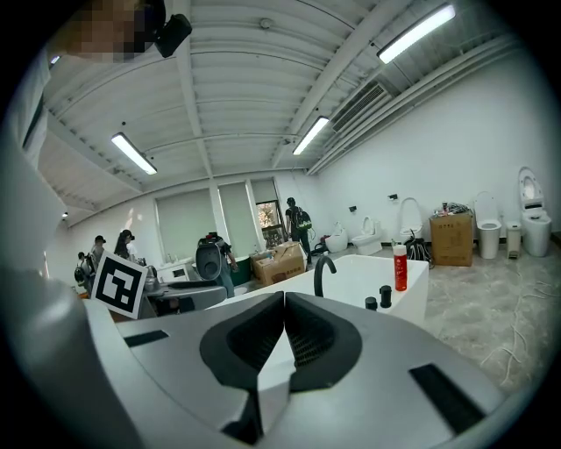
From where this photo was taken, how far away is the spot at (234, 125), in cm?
Roughly 244.5 cm.
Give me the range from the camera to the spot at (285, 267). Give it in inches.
The camera is 102.9 in from the spot at (285, 267).
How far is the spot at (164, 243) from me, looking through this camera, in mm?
Its depth is about 3381 mm.
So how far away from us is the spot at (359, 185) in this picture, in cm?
It's 367.8 cm away.
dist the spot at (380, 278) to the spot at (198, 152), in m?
Close to 4.168 m.
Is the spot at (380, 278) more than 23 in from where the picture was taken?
yes
